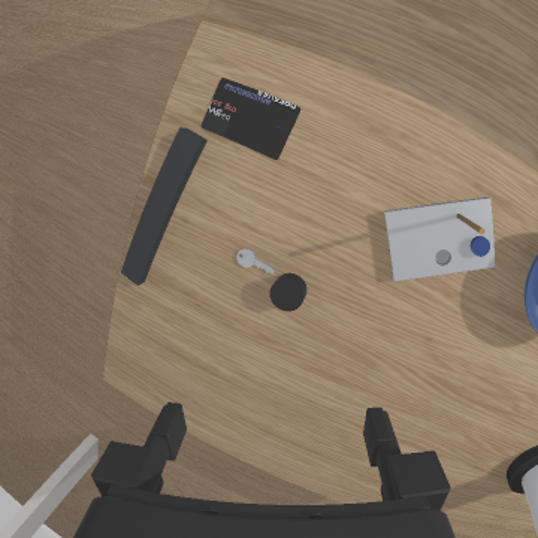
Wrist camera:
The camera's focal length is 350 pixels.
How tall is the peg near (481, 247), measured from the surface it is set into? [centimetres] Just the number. 0.6
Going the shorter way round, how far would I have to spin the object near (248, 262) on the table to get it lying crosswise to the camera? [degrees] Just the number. 33
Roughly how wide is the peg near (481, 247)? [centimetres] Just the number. 1.8
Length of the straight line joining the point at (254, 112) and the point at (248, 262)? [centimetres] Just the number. 14.5
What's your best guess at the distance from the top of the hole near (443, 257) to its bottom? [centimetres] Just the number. 0.7
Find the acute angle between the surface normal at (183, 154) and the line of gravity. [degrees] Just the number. 1
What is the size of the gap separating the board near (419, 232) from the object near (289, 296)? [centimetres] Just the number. 8.4
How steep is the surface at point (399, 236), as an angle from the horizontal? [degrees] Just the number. 0
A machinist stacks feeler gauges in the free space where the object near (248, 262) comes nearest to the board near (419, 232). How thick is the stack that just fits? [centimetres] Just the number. 11.3
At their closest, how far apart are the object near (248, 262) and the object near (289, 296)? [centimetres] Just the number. 0.6
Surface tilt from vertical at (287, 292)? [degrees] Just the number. 90
